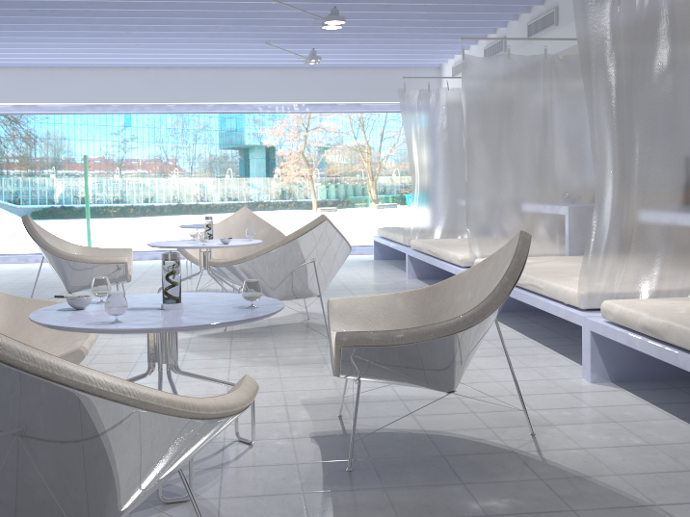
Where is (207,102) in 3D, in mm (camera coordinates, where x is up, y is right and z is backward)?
(1984, -1745, -10775)

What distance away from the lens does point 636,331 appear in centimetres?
360

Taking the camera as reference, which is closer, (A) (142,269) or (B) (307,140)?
(A) (142,269)

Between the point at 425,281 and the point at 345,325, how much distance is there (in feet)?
15.7

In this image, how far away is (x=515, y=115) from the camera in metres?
6.16

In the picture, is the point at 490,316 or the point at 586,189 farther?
the point at 586,189

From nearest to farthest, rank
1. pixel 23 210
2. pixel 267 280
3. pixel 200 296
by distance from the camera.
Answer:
pixel 200 296
pixel 267 280
pixel 23 210

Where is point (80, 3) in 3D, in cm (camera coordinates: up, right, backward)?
(216, -224, -713)

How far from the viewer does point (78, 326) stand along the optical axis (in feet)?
8.20

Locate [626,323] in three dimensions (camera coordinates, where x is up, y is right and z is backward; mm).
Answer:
(-273, 1181, -3598)

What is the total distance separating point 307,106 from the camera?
11.1m

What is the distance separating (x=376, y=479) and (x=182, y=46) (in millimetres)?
7465

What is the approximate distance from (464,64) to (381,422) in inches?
135

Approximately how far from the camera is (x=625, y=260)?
4.02m

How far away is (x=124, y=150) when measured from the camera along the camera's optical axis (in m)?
12.4

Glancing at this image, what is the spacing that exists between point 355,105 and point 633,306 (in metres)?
7.90

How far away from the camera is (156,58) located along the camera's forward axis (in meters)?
9.95

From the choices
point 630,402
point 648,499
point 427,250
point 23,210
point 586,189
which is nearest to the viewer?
point 648,499

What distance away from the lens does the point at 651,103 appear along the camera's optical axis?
397 centimetres

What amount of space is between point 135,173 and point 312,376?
896 cm

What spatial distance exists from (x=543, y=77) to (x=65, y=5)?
4.01 meters

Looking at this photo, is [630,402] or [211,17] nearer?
[630,402]

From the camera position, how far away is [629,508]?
2470mm
